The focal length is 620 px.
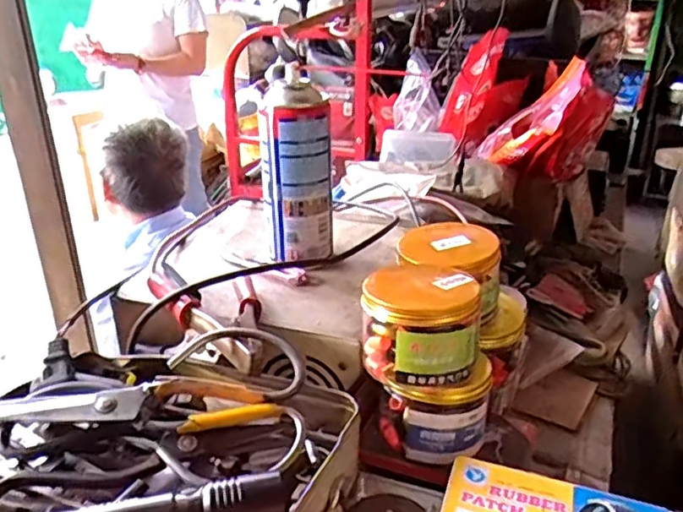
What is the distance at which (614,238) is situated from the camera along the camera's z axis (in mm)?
1089

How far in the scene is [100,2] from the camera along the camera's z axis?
2.147 meters

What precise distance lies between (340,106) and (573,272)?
1.708 feet

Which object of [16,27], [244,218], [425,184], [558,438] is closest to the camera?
[16,27]

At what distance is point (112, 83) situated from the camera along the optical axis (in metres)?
2.141

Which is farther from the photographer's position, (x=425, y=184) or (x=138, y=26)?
(x=138, y=26)

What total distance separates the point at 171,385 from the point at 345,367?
0.147 m

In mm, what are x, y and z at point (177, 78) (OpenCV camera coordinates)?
(-551, -597, 2083)

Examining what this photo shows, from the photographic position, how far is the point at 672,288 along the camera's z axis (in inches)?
77.69

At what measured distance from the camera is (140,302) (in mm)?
535

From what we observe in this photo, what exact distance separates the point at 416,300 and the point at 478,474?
126 millimetres

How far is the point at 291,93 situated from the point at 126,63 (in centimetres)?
173.3

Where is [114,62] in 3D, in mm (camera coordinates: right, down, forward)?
(-745, -637, 2039)

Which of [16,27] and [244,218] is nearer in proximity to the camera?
[16,27]

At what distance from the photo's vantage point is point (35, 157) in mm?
451

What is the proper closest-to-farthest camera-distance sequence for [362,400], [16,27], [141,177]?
1. [16,27]
2. [362,400]
3. [141,177]

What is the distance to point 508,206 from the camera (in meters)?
0.913

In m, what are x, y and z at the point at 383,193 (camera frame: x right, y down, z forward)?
(0.057, -0.085, 0.843)

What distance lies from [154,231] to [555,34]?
84.6 cm

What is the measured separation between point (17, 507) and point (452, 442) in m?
0.286

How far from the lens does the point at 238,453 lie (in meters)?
0.403

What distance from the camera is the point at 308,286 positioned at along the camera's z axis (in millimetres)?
567

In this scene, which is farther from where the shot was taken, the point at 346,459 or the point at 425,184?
the point at 425,184
